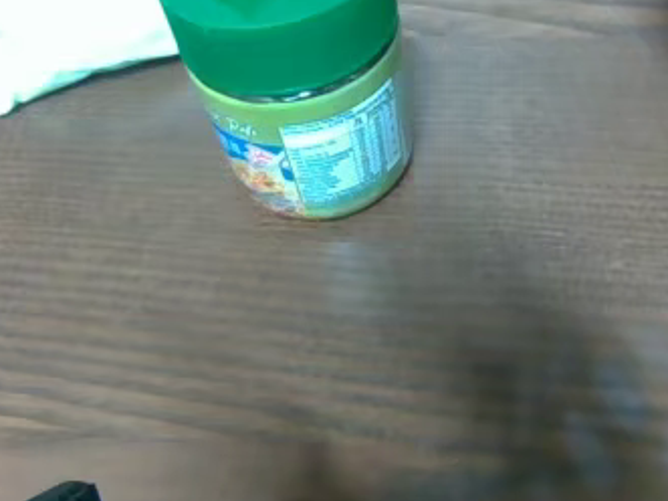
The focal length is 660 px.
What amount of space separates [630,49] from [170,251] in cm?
20.1

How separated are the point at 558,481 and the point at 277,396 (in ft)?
0.286

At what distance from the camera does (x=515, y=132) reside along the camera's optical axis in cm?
24.9

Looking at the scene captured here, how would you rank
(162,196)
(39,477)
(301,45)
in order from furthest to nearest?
1. (162,196)
2. (39,477)
3. (301,45)

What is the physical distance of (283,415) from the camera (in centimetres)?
20.0

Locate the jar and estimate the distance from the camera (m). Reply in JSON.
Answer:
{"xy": [289, 65], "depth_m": 0.185}

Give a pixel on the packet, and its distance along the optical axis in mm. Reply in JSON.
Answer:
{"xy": [61, 17], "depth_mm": 295}

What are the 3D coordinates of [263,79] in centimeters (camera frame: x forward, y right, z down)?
(18.8, -1.9, -4.7)

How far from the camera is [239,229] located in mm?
245

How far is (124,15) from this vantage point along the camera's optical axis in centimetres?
29.3

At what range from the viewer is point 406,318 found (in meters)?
0.211

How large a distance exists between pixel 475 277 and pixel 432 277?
0.047 ft

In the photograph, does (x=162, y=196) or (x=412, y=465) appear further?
(x=162, y=196)

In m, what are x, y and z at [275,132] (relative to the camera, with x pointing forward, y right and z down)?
(0.203, -0.017, -0.035)

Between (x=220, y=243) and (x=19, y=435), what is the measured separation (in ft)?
0.288

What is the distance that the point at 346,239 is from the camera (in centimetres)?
23.3

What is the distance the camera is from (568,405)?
185 mm

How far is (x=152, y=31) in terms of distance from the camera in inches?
11.52

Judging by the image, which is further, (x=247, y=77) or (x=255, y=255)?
(x=255, y=255)
